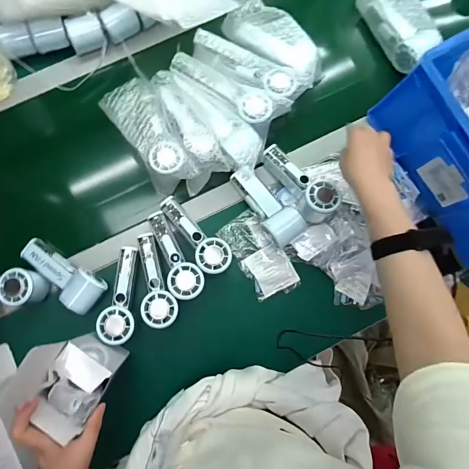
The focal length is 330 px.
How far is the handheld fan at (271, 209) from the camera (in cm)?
57.2
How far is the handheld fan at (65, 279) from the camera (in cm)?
55.1
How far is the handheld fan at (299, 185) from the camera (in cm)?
57.4
